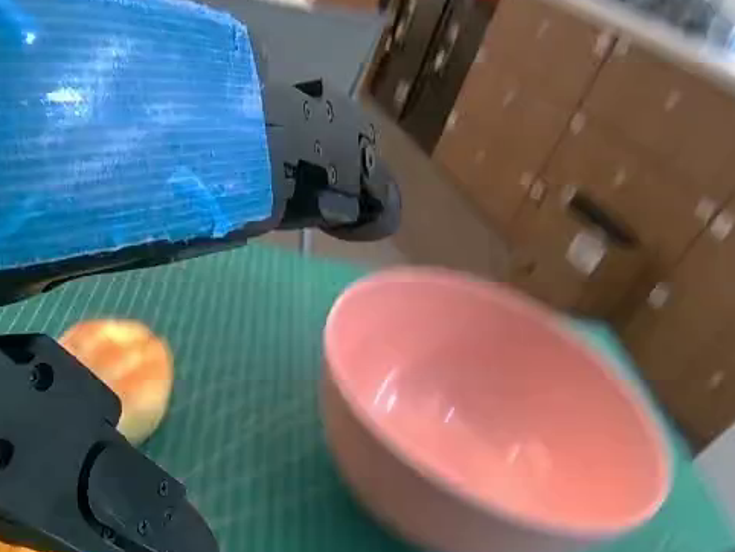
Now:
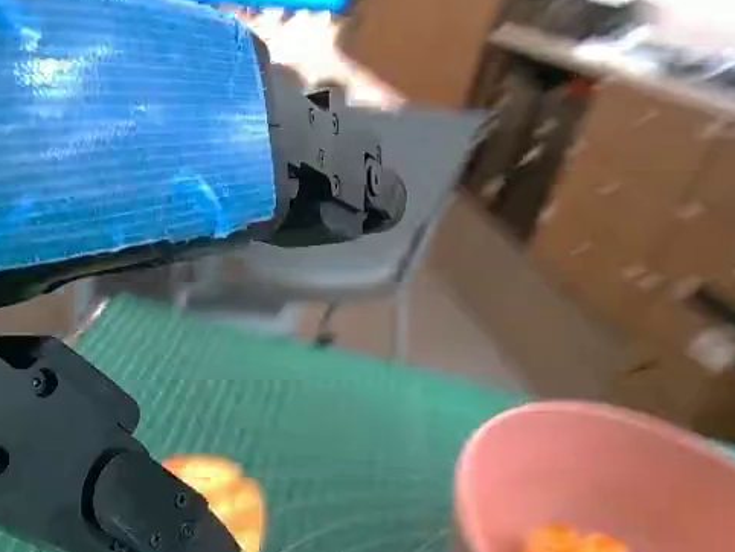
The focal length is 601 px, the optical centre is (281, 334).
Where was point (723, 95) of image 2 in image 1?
[613, 9]
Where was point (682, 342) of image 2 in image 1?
[562, 246]
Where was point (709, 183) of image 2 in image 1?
[594, 96]
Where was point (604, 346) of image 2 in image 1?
[495, 250]
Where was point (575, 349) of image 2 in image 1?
[470, 253]
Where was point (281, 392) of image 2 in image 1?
[187, 273]
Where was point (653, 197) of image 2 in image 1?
[545, 108]
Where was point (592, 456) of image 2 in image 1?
[441, 317]
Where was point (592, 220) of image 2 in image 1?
[491, 129]
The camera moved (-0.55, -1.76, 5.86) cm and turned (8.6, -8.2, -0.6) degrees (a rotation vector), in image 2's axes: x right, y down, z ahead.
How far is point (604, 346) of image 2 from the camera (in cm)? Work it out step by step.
Same point in image 1: (495, 250)
Lens distortion: small
Corrected for the turn = (495, 250) rotated by (-8.6, 8.2, 0.6) degrees = (596, 341)
Disparity in x = 596 − 604 = -8 px, too small to triangulate
Depth ≈ 207.0 cm
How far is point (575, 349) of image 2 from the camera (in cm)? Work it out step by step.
Same point in image 1: (470, 253)
Lens distortion: small
Corrected for the turn = (470, 253) rotated by (-8.6, 8.2, 0.6) degrees = (568, 344)
Disparity in x = 568 − 575 = -7 px, too small to triangulate
Depth ≈ 207.4 cm
